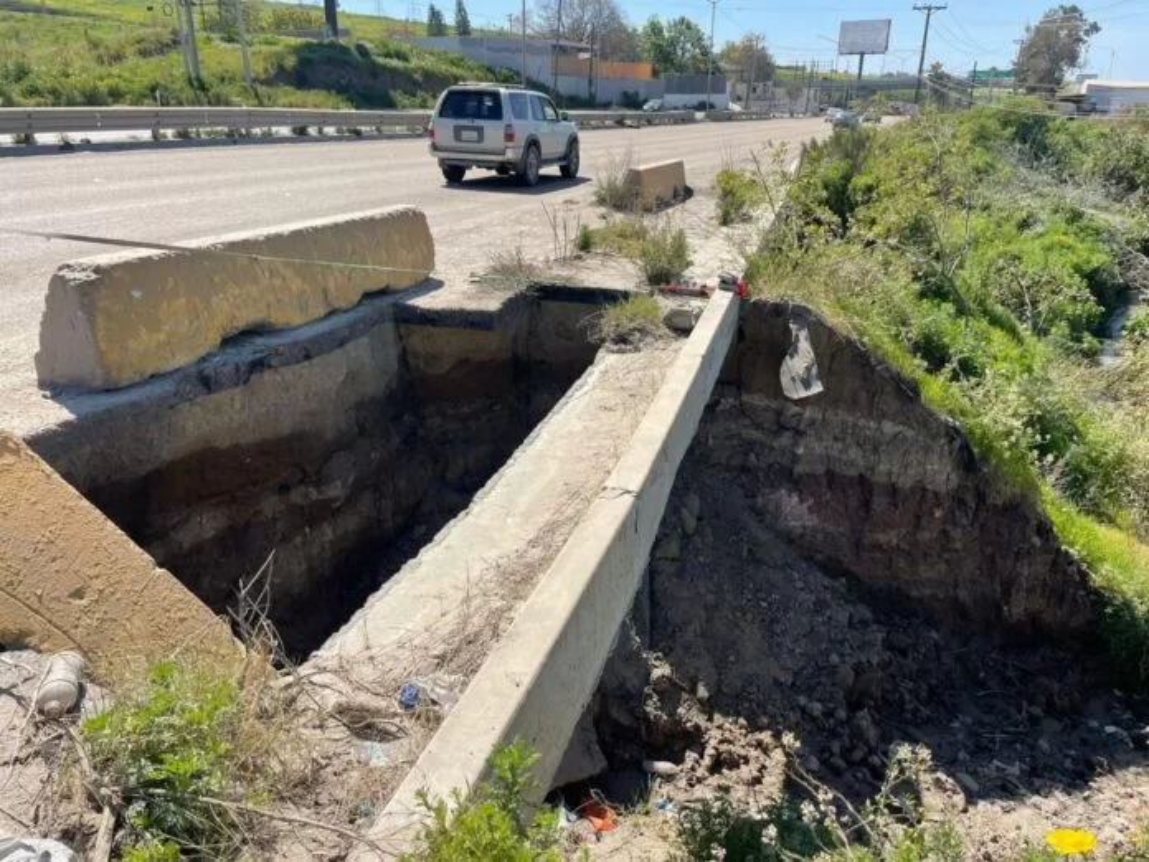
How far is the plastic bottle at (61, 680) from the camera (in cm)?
297.9
